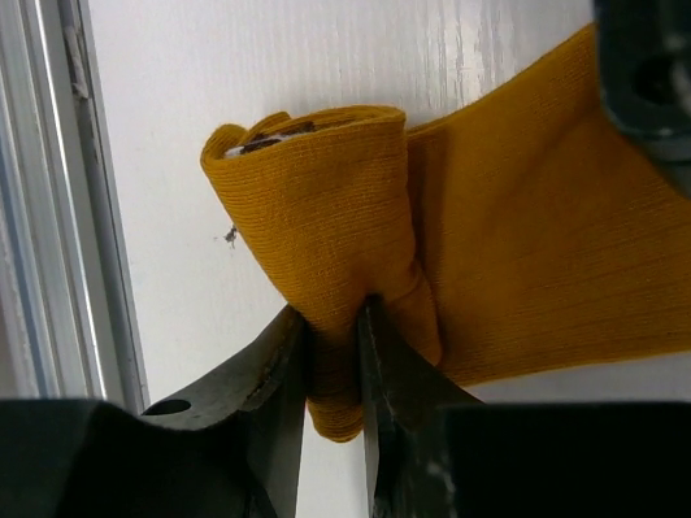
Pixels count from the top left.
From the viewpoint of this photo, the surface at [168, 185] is 8 inches away.
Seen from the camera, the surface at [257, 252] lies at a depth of 5 inches.
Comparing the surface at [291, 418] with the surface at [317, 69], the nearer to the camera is the surface at [291, 418].
